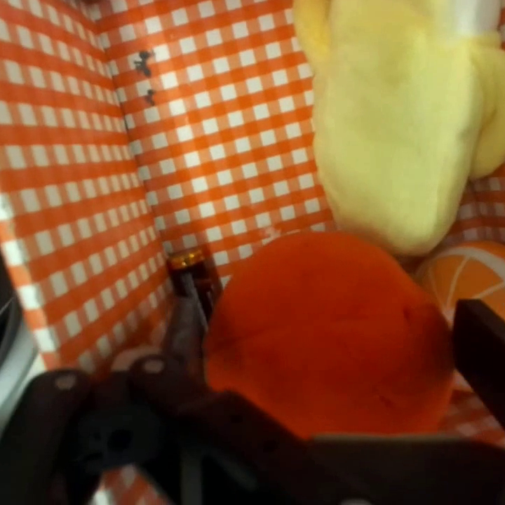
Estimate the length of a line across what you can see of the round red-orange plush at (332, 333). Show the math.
Real size ≈ 7.6 cm
Opposite edges: (207, 338), (449, 330)
Apparent size = √((449 − 207)² + (338 − 330)²) = 242 px
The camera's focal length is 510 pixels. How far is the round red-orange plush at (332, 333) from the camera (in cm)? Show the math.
Depth = focal length × real size / apparent size = 510 × 7.6 / 242 = 16.0 cm
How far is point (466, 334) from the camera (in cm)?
15.4
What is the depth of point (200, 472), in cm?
9.8
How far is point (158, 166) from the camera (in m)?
0.206
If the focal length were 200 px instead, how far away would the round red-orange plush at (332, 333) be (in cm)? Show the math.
Depth = focal length × real size / apparent size = 200 × 7.6 / 242 = 6.3 cm
